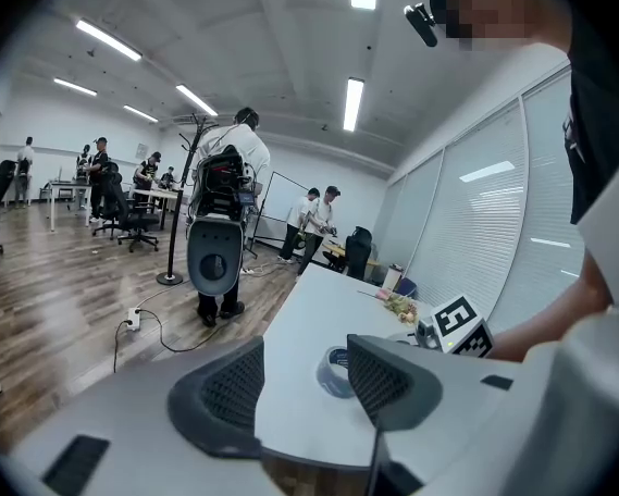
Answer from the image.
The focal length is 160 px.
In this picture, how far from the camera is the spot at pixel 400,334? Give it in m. 0.24 m
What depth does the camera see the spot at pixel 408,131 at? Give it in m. 2.67 m
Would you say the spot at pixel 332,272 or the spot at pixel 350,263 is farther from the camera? the spot at pixel 350,263
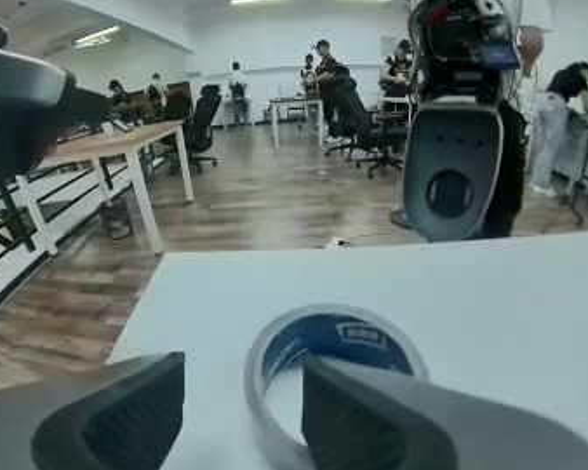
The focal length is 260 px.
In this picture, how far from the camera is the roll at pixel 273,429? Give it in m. 0.10 m
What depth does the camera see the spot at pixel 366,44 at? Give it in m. 4.72 m
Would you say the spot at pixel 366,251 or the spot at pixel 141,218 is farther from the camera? the spot at pixel 141,218
